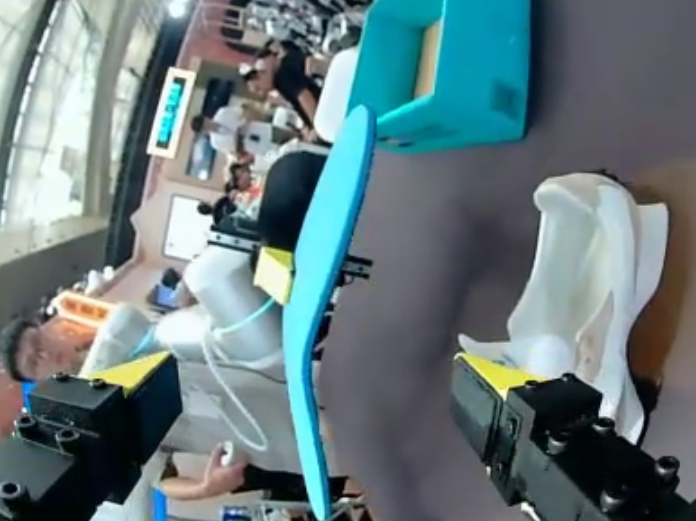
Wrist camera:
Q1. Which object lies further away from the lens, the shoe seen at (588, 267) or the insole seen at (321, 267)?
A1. shoe

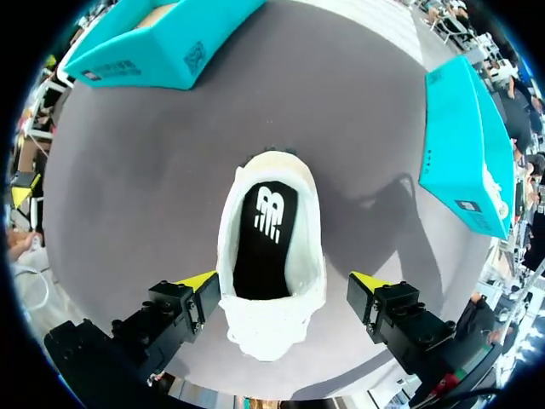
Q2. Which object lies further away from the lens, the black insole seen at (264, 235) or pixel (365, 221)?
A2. pixel (365, 221)

